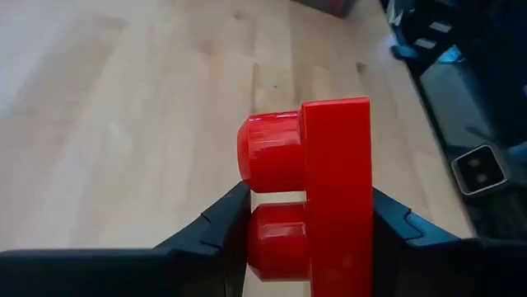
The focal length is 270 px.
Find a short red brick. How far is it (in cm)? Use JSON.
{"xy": [317, 198], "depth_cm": 7.3}
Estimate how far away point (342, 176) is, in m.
0.072
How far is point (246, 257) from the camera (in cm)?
9.2
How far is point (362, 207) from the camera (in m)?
0.073
